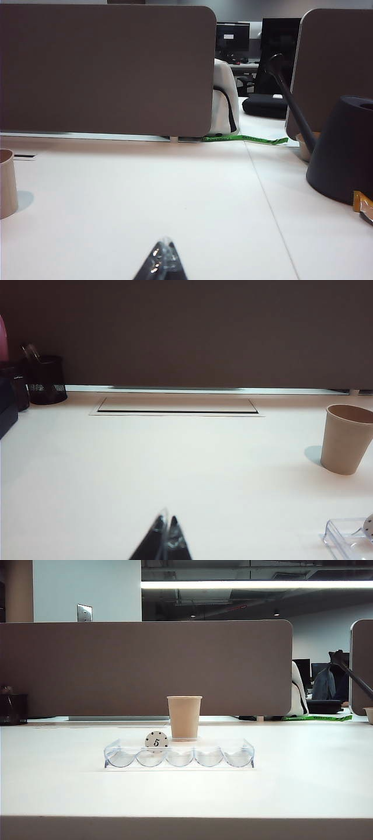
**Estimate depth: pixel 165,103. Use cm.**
approximately 68.8 cm

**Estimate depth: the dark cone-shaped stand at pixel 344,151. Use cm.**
approximately 45.8 cm

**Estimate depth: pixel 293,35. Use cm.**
approximately 271.9 cm

